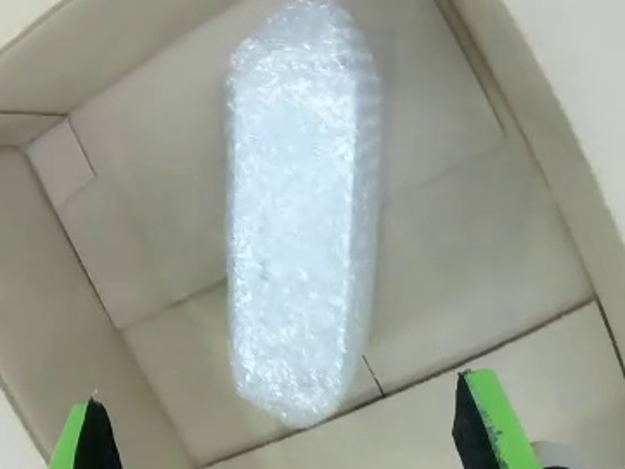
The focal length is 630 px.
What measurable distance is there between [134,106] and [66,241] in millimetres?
91

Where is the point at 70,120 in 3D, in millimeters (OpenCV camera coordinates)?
(-137, -65, 333)

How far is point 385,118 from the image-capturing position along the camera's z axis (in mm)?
297

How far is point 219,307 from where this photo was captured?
33.6 centimetres

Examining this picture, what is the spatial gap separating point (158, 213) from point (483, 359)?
7.43 inches

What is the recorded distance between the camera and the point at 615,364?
11.67 inches

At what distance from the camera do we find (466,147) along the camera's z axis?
0.293m

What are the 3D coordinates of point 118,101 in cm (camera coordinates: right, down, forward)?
(-10.4, -7.3, 32.4)

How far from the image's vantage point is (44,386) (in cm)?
27.9

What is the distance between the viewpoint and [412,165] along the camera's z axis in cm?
30.0

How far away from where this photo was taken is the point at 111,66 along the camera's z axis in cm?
29.7

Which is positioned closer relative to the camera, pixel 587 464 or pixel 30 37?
pixel 30 37

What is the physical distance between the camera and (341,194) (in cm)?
23.5

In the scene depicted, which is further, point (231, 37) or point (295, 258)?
point (231, 37)

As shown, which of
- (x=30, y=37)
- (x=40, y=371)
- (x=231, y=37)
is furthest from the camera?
(x=231, y=37)

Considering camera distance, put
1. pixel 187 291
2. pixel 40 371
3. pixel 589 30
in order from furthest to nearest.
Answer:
pixel 187 291, pixel 40 371, pixel 589 30

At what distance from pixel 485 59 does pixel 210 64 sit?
0.137 m

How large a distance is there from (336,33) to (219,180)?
12.4 centimetres

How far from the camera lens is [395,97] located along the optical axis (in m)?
0.294

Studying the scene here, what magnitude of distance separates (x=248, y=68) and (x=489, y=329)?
178 millimetres

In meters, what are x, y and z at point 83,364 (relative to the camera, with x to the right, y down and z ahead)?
(-0.121, 0.070, 0.314)

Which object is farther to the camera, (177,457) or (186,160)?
(177,457)

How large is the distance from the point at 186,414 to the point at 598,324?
23.5 cm
